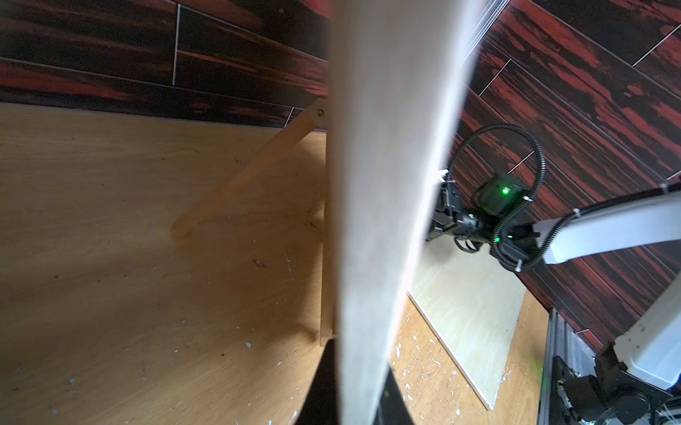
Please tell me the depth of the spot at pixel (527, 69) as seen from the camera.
Close to 644 mm.
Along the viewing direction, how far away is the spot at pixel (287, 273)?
Estimated at 335 mm.
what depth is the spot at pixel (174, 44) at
It's about 327 mm away.
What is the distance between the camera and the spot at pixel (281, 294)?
I'd estimate 313 mm.
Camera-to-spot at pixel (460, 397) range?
361 mm from the camera.
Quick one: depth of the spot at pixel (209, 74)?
Approximately 379 mm.
